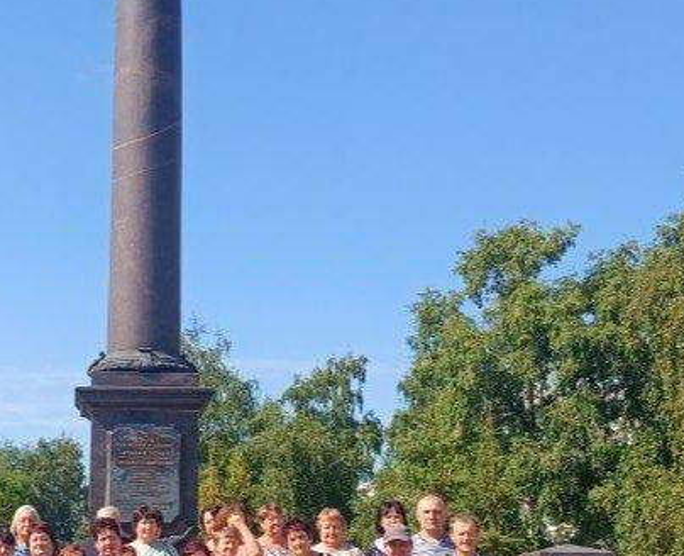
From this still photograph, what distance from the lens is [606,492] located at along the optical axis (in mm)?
34598

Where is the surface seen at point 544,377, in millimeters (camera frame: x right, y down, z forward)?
(5408, 2664, 39283)

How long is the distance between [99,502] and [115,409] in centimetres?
118

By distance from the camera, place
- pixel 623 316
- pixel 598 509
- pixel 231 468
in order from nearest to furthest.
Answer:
pixel 623 316
pixel 598 509
pixel 231 468

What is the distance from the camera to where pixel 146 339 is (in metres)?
19.1

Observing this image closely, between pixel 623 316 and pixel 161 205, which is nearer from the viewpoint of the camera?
pixel 161 205

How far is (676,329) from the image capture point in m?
24.2

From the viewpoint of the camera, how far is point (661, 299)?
2529 centimetres

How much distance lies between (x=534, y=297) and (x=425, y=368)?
5.07 metres

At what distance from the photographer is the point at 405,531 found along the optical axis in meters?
10.8

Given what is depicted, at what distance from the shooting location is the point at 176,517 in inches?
700

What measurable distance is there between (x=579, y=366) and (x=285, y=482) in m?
14.6

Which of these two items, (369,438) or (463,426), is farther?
(369,438)

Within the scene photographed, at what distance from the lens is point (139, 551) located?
11079 millimetres

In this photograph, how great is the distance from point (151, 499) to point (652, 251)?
13559 mm

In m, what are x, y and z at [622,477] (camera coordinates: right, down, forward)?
(6.72, 4.79, 35.32)

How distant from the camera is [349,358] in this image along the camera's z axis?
59057 mm

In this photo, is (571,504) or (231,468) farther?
(231,468)

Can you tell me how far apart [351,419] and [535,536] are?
70.0ft

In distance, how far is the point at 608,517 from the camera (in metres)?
35.8

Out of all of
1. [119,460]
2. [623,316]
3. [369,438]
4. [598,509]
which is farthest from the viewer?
[369,438]

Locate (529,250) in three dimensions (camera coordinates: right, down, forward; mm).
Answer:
(5335, -792, 41966)

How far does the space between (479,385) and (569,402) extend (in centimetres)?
269
